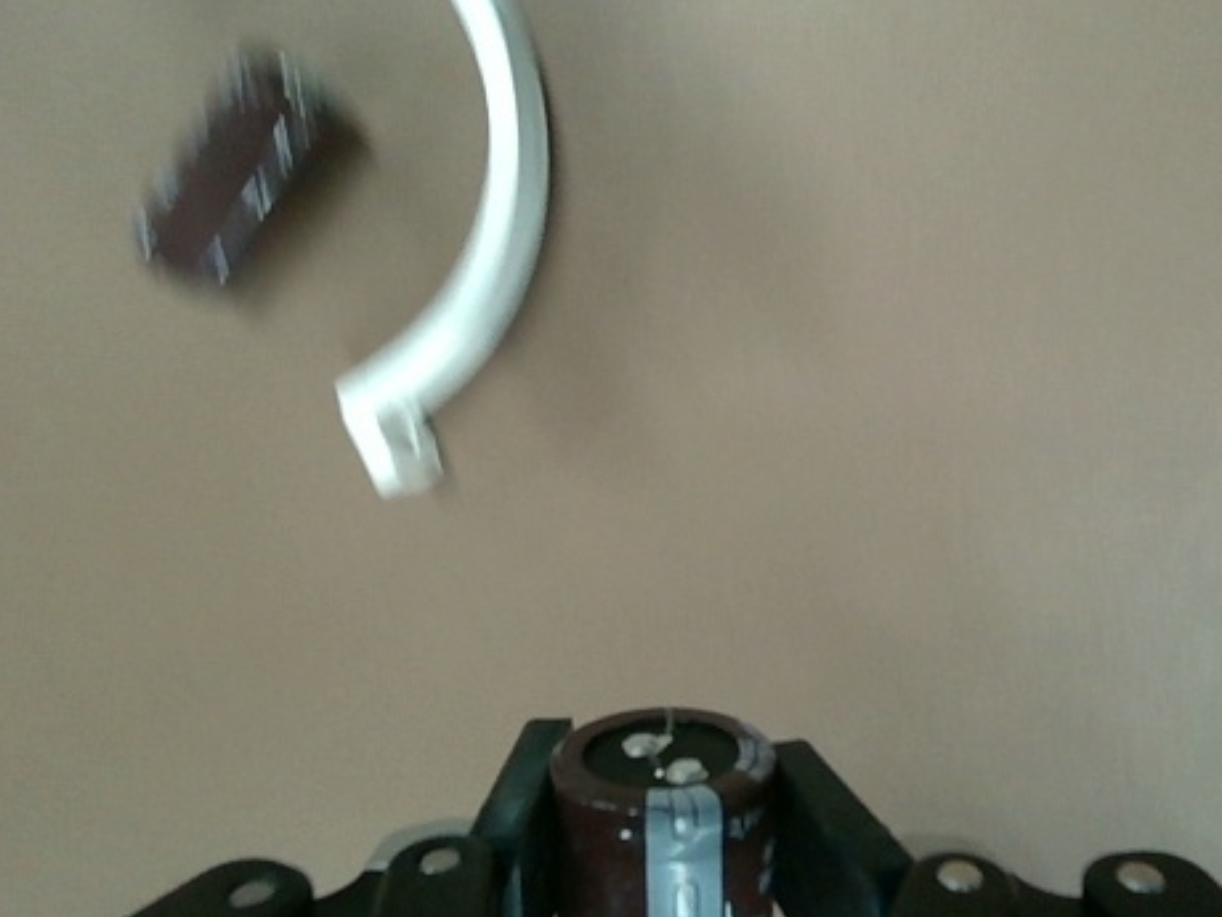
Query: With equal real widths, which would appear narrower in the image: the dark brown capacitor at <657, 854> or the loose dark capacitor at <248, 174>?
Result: The loose dark capacitor.
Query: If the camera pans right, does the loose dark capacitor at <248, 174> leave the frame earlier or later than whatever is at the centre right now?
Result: Earlier.
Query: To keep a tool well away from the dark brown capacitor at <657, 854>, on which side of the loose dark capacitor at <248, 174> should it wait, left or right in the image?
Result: Left.
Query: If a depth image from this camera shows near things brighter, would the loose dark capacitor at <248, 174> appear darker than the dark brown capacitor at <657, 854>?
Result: Yes.
